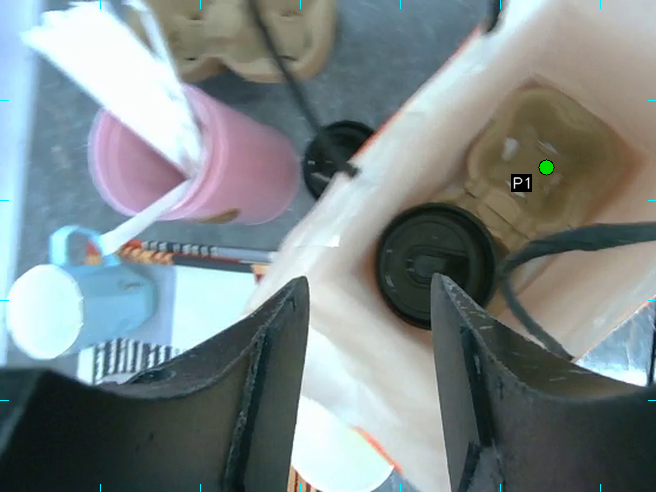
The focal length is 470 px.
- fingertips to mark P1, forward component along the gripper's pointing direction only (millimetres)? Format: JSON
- {"answer_mm": 212}
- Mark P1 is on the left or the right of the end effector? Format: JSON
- {"answer": "right"}
